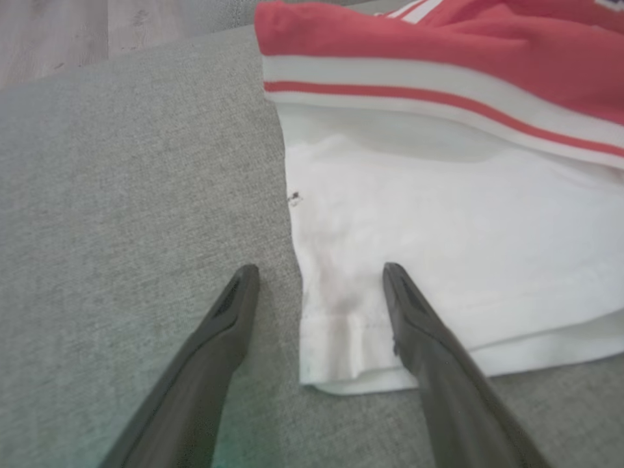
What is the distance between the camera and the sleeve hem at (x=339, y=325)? The camera is 9.0 centimetres from the sleeve hem at (x=339, y=325).
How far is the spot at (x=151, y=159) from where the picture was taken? Estimated at 13.8 centimetres.
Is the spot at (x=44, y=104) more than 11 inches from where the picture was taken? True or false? false
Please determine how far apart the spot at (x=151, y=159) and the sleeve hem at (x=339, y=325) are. Around 10.7 centimetres, point to point.
